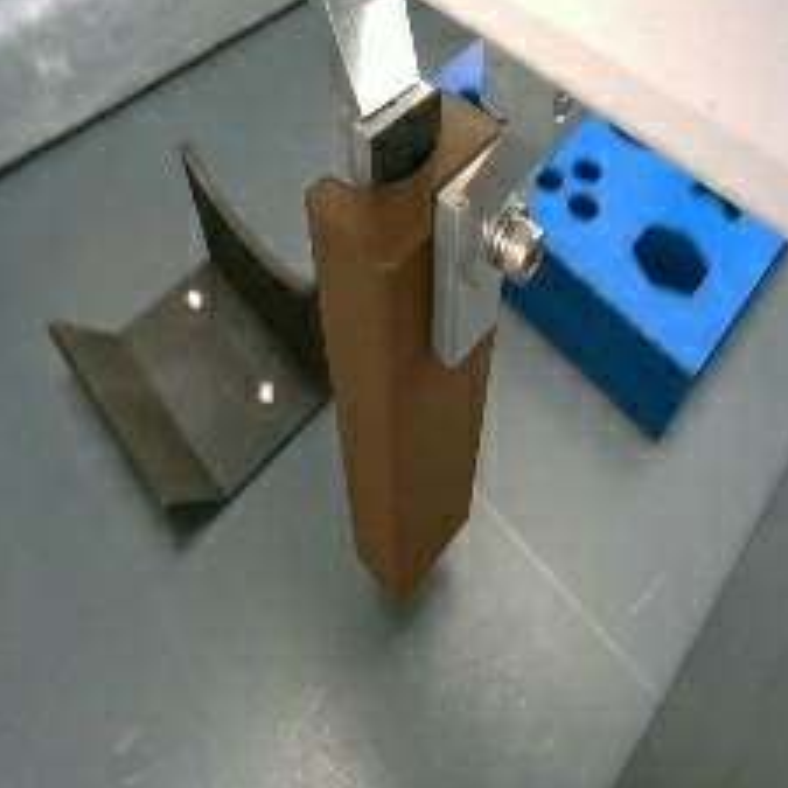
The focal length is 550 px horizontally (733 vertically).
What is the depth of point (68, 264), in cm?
37.3
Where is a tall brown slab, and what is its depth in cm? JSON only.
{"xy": [408, 422], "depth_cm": 16.7}
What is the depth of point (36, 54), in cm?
41.4
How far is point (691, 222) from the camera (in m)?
0.323
